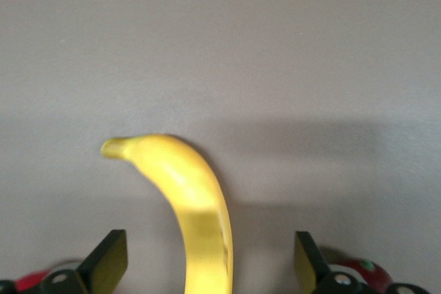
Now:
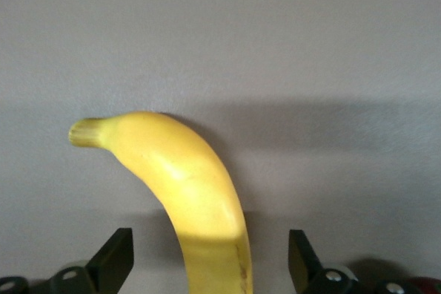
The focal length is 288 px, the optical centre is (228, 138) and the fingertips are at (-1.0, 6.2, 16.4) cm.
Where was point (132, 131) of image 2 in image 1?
[149, 148]
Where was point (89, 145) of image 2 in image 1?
[116, 157]
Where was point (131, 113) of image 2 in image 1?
[148, 136]
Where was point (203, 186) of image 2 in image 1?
[199, 189]
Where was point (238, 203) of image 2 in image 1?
[224, 203]
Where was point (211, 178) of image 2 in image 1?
[205, 184]
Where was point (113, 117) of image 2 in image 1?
[135, 137]
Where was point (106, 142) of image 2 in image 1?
[129, 156]
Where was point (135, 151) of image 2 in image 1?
[151, 163]
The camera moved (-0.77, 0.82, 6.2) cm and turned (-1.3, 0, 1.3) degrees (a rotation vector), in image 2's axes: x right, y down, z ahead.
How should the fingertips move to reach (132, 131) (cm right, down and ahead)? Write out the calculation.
Same point in image 1: (149, 148)
Lens distortion: small
With the camera's turn undone = (149, 148) rotated by (1.3, 0, -1.3) degrees = (149, 143)
Shift in x = 149 − 132 = 17 px
Pixels from centre = 149 − 228 = -79 px
Depth = (focal length × move right − pixels from centre × move ahead) / shift = (288 × (-0.77) − (-79) × 6.2) / 17 = (-221.76 − (-489.8)) / 17 = 268.04 / 17 = 15.8 cm
Right of the camera = (x − centre x) × depth / focal length = (132 − 228) × 15.8 / 288 = -5.3 cm
Down from the camera = (y − centre y) × depth / focal length = (131 − 138) × 15.8 / 288 = -0.4 cm
From the fingertips = (right, down, depth) − fingertips = (-5.3, -0.4, 15.8) − (-1.0, 6.2, 16.4) = (-4.3, -6.6, -0.6) cm
Between the fingers? no
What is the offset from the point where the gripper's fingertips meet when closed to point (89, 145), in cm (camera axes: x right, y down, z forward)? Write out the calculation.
Same point in image 1: (116, 157)
Lens distortion: small
With the camera's turn undone = (116, 157) rotated by (1.3, 0, -1.3) degrees = (117, 153)
Shift in x = 117 − 89 = 28 px
Pixels from centre = 117 − 228 = -111 px
Depth = (focal length × move right − pixels from centre × move ahead) / shift = (288 × (-0.77) − (-111) × 6.2) / 28 = (-221.76 − (-688.2)) / 28 = 466.44 / 28 = 16.7 cm
Right of the camera = (x − centre x) × depth / focal length = (89 − 228) × 16.7 / 288 = -8.1 cm
Down from the camera = (y − centre y) × depth / focal length = (145 − 138) × 16.7 / 288 = 0.4 cm
From the fingertips = (right, down, depth) − fingertips = (-8.1, 0.4, 16.7) − (-1.0, 6.2, 16.4) = (-7.1, -5.8, 0.3) cm
Between the fingers? no
